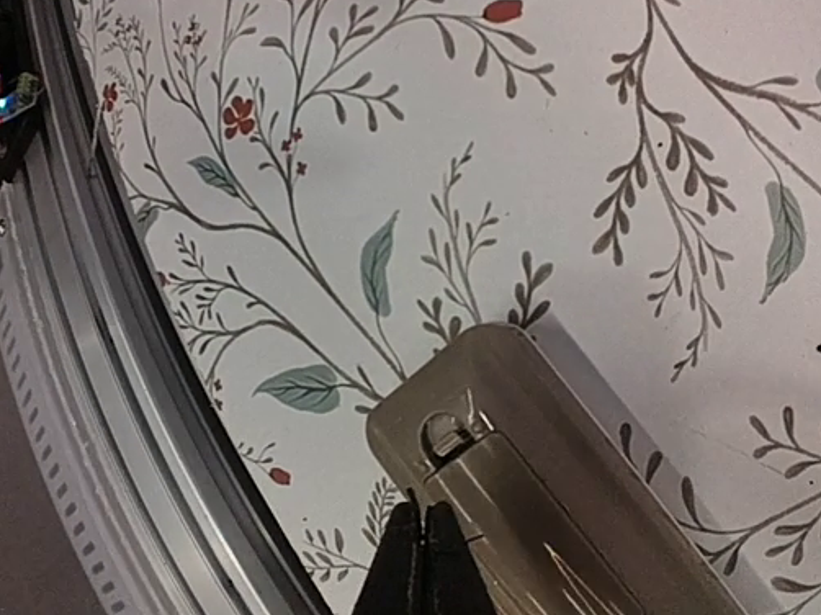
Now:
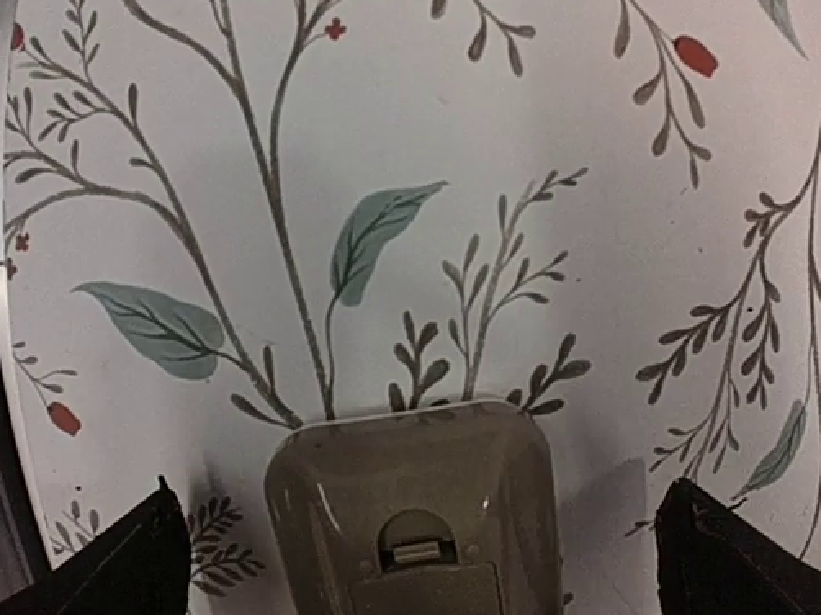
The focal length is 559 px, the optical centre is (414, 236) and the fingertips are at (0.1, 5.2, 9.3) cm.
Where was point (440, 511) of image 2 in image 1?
[445, 409]
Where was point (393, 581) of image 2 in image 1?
[446, 471]
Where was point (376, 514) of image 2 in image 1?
[414, 431]
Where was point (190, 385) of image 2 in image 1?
[332, 414]
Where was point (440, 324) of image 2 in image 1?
[440, 295]
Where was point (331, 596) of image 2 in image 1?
[417, 496]
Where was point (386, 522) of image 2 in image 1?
[422, 434]
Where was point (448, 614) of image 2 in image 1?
[486, 478]
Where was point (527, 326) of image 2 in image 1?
[493, 264]
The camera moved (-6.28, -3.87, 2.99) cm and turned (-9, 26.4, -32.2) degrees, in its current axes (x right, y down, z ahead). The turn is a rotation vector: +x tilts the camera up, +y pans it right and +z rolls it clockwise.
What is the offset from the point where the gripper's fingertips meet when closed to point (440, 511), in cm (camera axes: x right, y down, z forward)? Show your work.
In image 1: (445, 409)
Lens distortion: large, but it has little effect on this depth
Corrected for the turn = (445, 409) rotated by (9, -26.4, 32.2) degrees = (107, 248)
Parallax in x = 107 - 440 = -333 px
Pixels from centre = 107 - 414 = -307 px
Depth = (focal length * move right - pixels from centre * move ahead) / parallax = (559 * (-6.28) - (-307) * 2.99) / (-333) = (-3510.52 - (-917.93)) / (-333) = -2592.59 / (-333) = 7.8 cm
Right of the camera: about 0.4 cm
Down from the camera: about 4.2 cm
From the fingertips = (right, down, depth) - fingertips = (0.4, 4.2, 7.8) - (0.1, 5.2, 9.3) = (0.3, -1.0, -1.5) cm
Between the fingers? maybe
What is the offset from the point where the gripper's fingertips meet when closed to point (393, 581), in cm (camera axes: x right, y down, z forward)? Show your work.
In image 1: (446, 471)
Lens distortion: large, but it has little effect on this depth
Corrected for the turn = (446, 471) rotated by (9, -26.4, 32.2) degrees = (72, 304)
Parallax in x = 72 - 393 = -321 px
Pixels from centre = 72 - 414 = -342 px
Depth = (focal length * move right - pixels from centre * move ahead) / parallax = (559 * (-6.28) - (-342) * 2.99) / (-321) = (-3510.52 - (-1022.58)) / (-321) = -2487.94 / (-321) = 7.8 cm
Right of the camera: about -0.3 cm
Down from the camera: about 5.5 cm
From the fingertips = (right, down, depth) - fingertips = (-0.3, 5.5, 7.8) - (0.1, 5.2, 9.3) = (-0.4, 0.3, -1.5) cm
Between the fingers? yes
